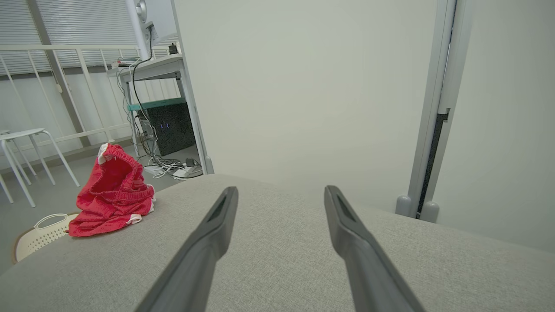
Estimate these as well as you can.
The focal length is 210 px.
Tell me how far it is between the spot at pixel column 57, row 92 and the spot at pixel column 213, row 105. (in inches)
88.5
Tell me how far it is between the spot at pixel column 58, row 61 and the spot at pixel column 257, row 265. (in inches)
117.5
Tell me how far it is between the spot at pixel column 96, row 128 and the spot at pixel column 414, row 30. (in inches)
118.0
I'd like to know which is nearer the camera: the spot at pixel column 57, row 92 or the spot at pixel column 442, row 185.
spot at pixel column 442, row 185
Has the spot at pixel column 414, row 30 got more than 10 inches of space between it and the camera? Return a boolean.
True
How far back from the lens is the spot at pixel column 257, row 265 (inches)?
10.6
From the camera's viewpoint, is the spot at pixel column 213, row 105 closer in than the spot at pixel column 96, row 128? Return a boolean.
True
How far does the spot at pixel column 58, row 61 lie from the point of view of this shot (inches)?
78.0
